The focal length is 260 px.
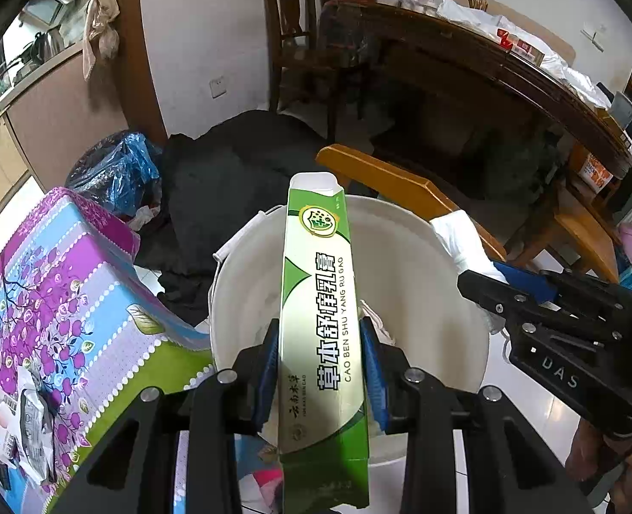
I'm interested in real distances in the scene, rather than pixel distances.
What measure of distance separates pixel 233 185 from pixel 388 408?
31.04 inches

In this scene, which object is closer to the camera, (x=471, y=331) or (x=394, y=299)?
(x=471, y=331)

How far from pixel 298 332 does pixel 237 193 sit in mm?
719

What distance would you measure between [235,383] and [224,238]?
0.695m

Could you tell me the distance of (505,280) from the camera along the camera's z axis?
0.133 meters

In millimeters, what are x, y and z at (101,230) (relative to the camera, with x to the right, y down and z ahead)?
(-435, -56, 399)

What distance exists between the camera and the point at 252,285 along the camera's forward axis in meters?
0.264

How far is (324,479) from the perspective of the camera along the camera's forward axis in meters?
0.066

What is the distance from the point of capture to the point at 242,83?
105.7 centimetres

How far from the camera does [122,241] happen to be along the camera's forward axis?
0.467 m

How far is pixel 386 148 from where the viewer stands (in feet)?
3.063

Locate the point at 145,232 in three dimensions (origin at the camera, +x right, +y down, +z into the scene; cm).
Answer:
(-62.3, -9.3, 80.9)

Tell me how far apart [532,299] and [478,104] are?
1.978 ft

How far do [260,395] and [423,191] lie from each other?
28.2 cm

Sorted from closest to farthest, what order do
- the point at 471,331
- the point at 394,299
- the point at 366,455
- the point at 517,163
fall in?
the point at 366,455 < the point at 471,331 < the point at 394,299 < the point at 517,163

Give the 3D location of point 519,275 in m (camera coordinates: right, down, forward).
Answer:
(0.132, 0.011, 0.132)

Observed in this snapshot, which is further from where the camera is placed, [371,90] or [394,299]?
[371,90]

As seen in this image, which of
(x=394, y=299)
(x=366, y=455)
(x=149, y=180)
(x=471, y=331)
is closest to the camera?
(x=366, y=455)

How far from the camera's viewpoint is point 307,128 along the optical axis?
112.9cm

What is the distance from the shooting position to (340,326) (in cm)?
10.5

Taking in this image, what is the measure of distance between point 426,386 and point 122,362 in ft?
0.800

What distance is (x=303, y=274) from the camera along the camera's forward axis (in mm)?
117
